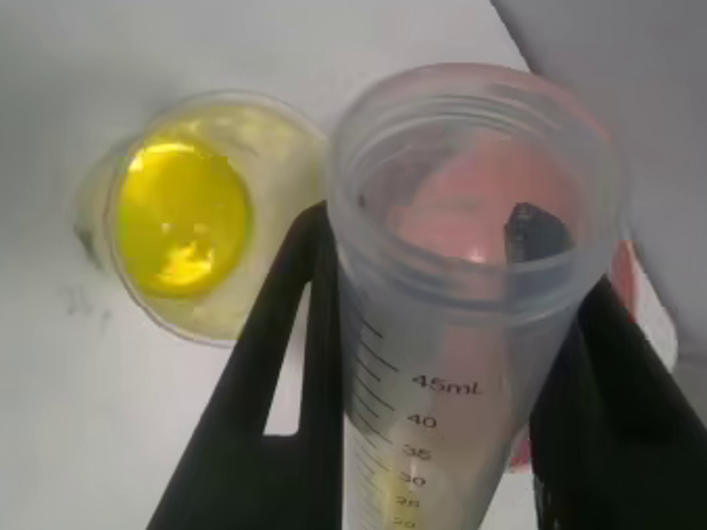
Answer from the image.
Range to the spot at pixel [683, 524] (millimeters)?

68mm.

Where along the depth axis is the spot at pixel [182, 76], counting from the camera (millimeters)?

304mm.

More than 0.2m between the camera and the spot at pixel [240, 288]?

Yes.

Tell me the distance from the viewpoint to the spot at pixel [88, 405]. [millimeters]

295mm.

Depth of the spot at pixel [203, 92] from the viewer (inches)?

12.2in.

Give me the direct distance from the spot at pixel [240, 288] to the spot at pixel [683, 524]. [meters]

0.267m.

